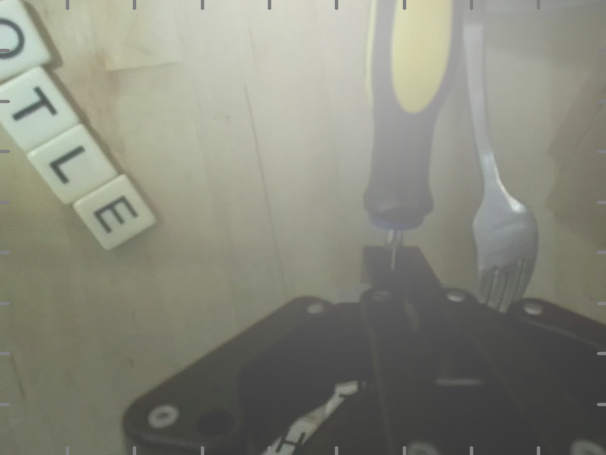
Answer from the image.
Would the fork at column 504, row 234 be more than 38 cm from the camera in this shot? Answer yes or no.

No.

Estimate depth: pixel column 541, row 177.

Somewhere near 19.2 cm.

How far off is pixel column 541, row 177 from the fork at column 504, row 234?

approx 3.1 cm

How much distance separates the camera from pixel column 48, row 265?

Approximately 14.9 cm.

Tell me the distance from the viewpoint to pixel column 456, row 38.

Maybe 13.7 cm.

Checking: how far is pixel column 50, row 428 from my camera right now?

I'd estimate 16.1 cm.

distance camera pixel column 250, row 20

Around 15.0 cm.

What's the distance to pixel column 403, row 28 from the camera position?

It's 13.3 cm away.

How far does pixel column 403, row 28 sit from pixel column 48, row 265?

About 13.1 cm apart.

